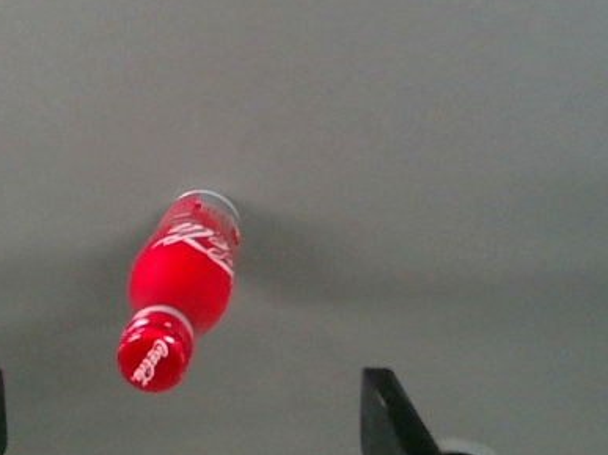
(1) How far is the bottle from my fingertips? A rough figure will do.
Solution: 127 millimetres.
